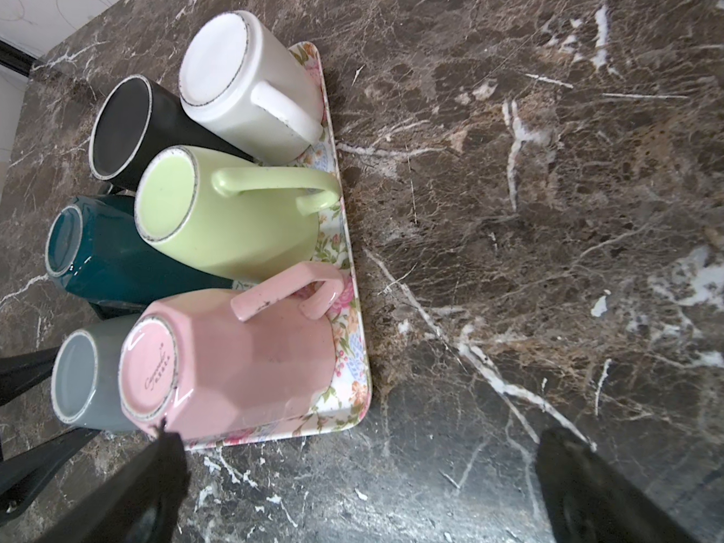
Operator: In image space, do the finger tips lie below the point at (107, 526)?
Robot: No.
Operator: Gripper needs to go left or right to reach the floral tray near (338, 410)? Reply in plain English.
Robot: In the photo, the floral tray near (338, 410) is found to the left of the gripper.
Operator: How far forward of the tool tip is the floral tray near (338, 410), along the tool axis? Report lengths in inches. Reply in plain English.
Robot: Projected onto the approach axis, the distance from the fingertips to the floral tray near (338, 410) comes to 4.4 inches.
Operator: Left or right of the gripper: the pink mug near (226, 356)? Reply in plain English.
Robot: The lateral correction needed for the pink mug near (226, 356) is to the left.
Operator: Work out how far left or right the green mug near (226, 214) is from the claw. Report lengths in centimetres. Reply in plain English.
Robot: The left/right displacement of the green mug near (226, 214) relative to the tool tip is 8.2 centimetres left.
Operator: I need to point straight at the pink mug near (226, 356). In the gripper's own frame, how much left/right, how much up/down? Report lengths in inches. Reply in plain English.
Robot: The alignment correction needed for the pink mug near (226, 356) in gripper coordinates is 2.7 inches left and 1.6 inches down.
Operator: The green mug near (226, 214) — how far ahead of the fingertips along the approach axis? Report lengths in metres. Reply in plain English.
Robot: Projected onto the approach axis, the distance from the fingertips to the green mug near (226, 214) comes to 0.136 metres.
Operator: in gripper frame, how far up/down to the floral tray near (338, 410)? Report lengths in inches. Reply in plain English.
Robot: For the arm to point straight at the floral tray near (338, 410), its up/down shift in the gripper's own frame is 4.6 inches down.
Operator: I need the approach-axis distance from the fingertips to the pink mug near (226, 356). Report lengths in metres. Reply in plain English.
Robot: The forward offset of the pink mug near (226, 356) from the gripper's fingertips along the tool axis is 0.076 metres.
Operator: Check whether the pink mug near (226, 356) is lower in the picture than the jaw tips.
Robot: No.
